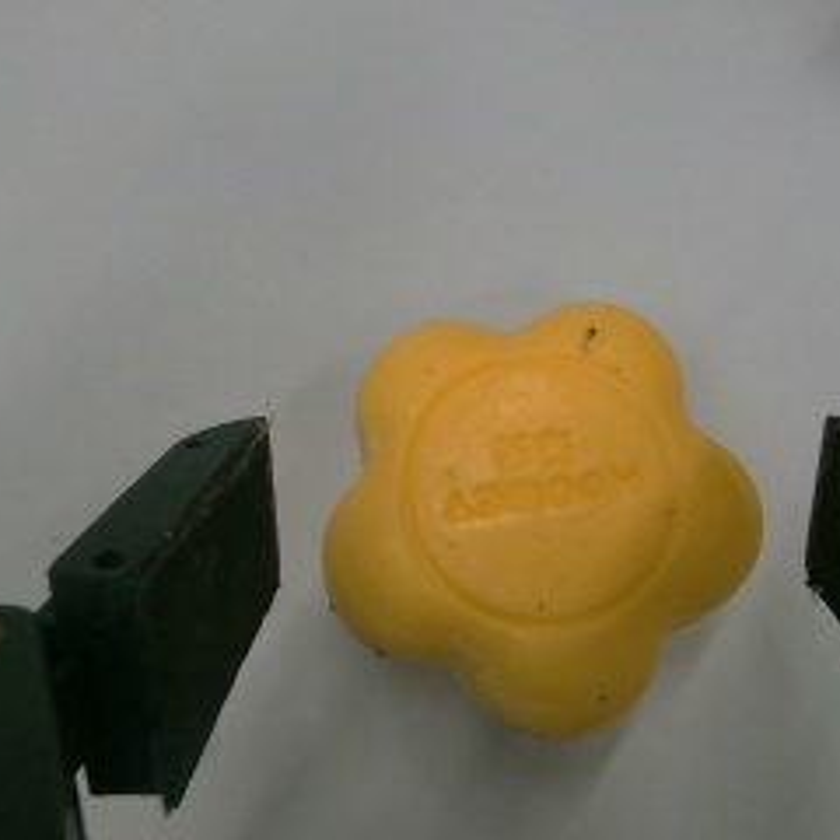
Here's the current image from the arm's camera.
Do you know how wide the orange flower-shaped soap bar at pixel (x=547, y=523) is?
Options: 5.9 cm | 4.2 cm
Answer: 5.9 cm
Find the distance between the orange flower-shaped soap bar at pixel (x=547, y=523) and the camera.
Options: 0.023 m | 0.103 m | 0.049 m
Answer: 0.103 m
